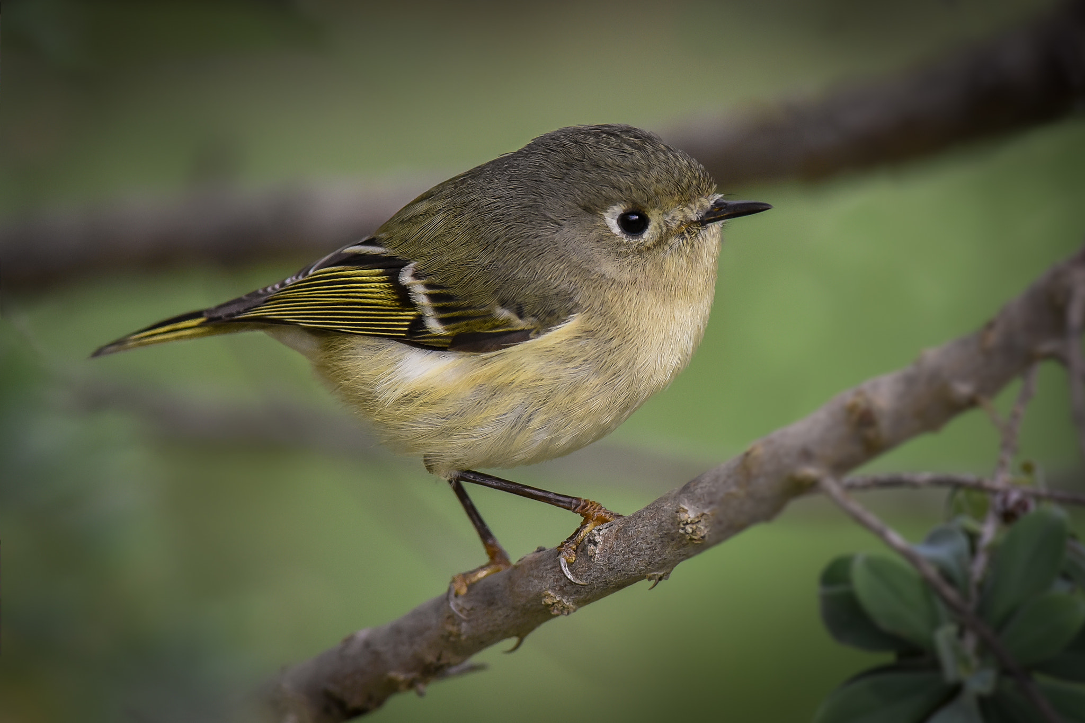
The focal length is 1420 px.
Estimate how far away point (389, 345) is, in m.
0.202
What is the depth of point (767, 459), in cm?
13.2
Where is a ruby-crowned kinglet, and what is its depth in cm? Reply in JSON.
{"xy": [507, 309], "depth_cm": 19.4}
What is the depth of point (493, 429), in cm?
18.6
